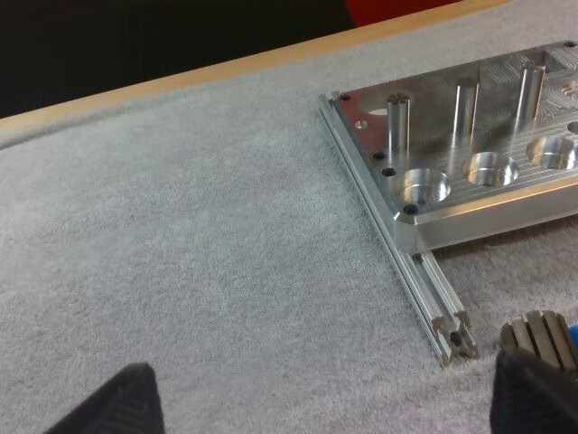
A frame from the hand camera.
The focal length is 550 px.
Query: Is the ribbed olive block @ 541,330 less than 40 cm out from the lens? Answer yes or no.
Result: yes
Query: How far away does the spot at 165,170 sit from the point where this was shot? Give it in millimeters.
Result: Estimated at 540 mm.
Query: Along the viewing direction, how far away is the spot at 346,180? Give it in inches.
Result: About 19.5 in from the camera.
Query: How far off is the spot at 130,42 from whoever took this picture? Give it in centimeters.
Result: Somewhere near 89.2 cm.
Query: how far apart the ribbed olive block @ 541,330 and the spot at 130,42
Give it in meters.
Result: Estimated: 0.789 m.
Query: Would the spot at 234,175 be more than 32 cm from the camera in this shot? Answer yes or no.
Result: yes
